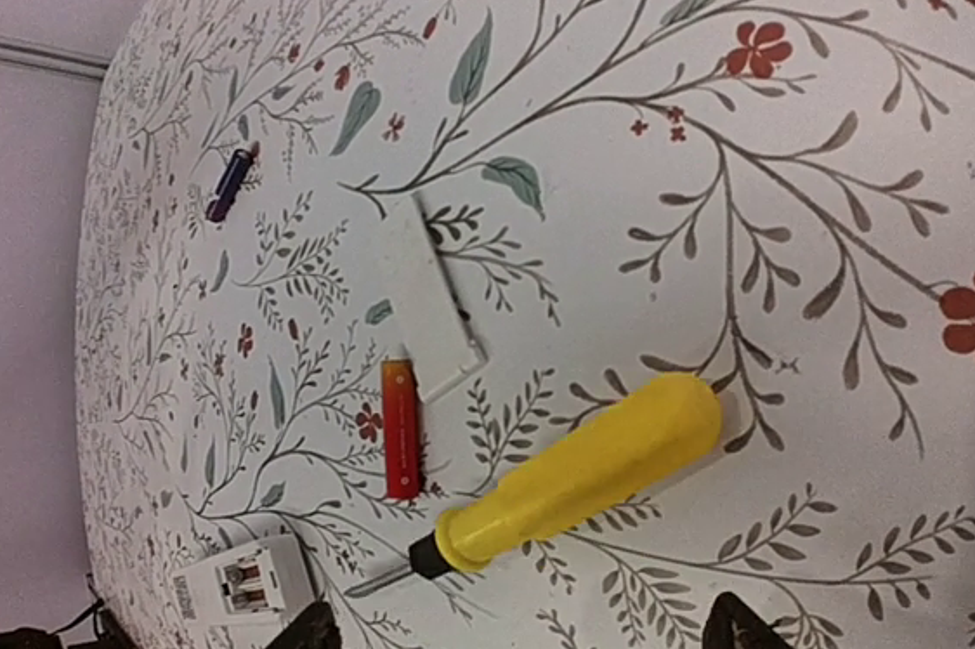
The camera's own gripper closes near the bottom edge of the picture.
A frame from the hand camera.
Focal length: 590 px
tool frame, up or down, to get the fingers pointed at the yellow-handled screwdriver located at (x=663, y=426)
up
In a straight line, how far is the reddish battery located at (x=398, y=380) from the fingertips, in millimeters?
97 millimeters
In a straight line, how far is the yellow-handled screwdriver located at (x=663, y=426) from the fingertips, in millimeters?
48 millimeters
